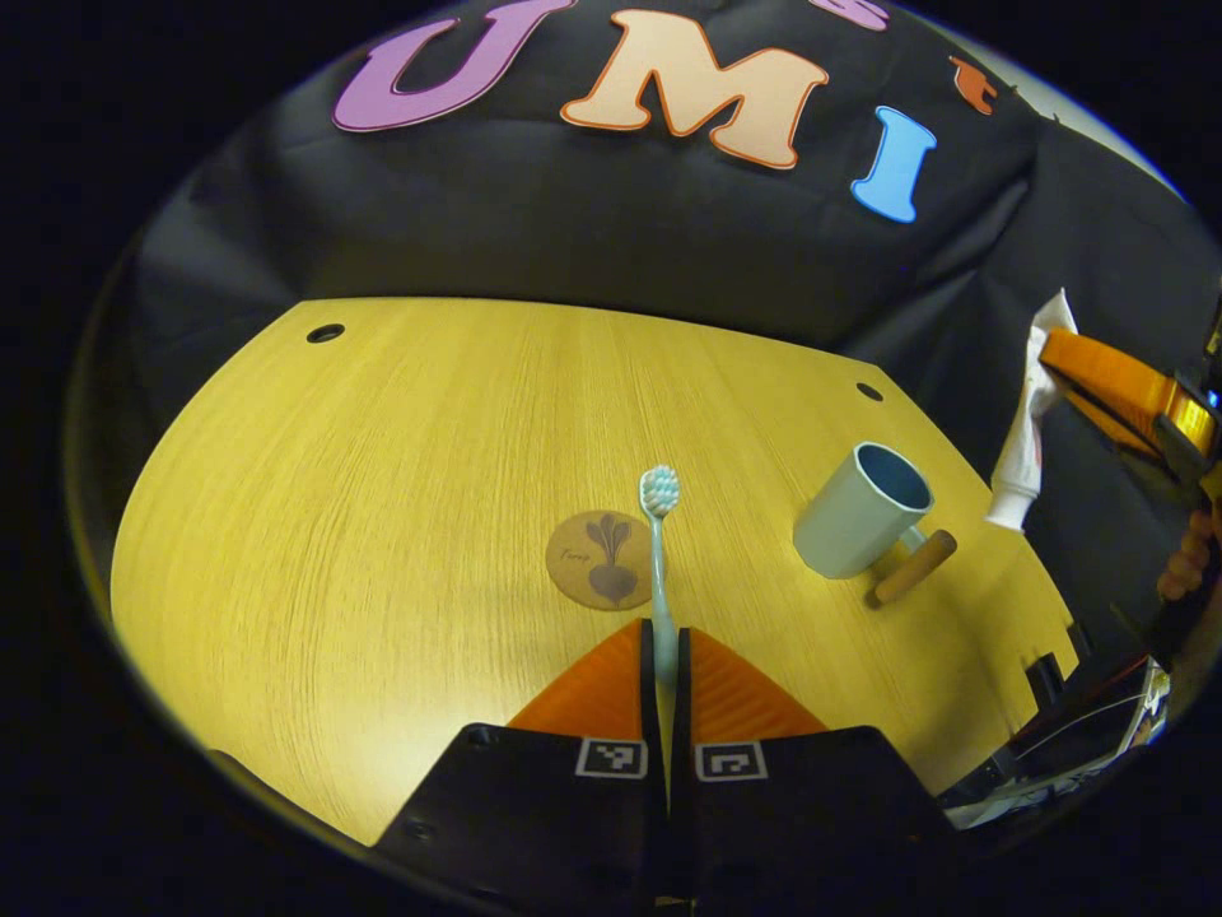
Along the viewing direction, how far away is the round coaster seen at 600,561?
Answer: About 10.2 inches
Along the viewing direction, how far away is the cup seen at 863,508?
Answer: About 10.1 inches
Along the viewing direction, how far away is the desktop seen at 368,508?
Answer: About 8.9 inches
Let's figure out how wide the round coaster seen at 600,561 is.
Answer: About 2.7 inches
